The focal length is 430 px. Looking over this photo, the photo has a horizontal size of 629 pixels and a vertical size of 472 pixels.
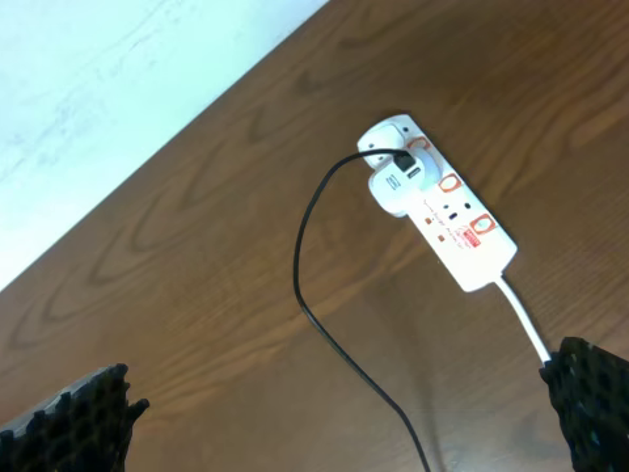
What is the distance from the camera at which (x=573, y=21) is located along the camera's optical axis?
17.02 inches

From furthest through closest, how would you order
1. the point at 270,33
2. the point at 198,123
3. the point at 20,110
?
1. the point at 198,123
2. the point at 270,33
3. the point at 20,110

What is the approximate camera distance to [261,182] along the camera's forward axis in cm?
55.1

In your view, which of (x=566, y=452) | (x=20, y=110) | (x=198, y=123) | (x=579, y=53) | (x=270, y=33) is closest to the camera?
(x=566, y=452)

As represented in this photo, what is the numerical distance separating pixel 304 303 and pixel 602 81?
1.266ft

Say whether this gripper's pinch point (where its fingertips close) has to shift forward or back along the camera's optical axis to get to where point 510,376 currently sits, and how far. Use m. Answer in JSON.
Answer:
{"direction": "forward", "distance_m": 0.302}

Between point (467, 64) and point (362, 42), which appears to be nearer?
point (467, 64)

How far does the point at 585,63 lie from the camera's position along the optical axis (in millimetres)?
421

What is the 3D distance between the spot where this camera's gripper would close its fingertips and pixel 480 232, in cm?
35.4

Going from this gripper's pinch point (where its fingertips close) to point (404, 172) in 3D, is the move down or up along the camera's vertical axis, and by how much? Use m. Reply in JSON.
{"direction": "up", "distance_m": 0.096}

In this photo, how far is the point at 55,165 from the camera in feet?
1.900

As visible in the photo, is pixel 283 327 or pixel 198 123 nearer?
pixel 283 327

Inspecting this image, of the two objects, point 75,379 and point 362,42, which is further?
point 75,379

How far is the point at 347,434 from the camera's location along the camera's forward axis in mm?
449

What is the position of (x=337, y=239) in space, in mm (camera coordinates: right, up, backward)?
(27, -4, -493)

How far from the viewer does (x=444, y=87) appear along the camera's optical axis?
47.5 cm

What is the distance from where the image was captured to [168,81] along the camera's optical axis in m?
0.557

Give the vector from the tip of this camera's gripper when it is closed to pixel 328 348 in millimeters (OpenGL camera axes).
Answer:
(14, -90, -379)

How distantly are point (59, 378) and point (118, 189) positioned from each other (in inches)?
11.62

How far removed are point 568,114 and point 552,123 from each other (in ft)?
0.055

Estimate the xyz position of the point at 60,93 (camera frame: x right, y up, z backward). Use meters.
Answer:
(-0.298, 0.167, -0.501)

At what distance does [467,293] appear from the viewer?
425mm

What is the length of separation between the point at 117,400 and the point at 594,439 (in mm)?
96

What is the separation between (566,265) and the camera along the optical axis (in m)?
0.395

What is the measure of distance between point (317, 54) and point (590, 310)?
428 mm

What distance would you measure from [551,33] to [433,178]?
211mm

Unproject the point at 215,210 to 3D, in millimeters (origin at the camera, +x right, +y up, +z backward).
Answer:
(-132, 34, -573)
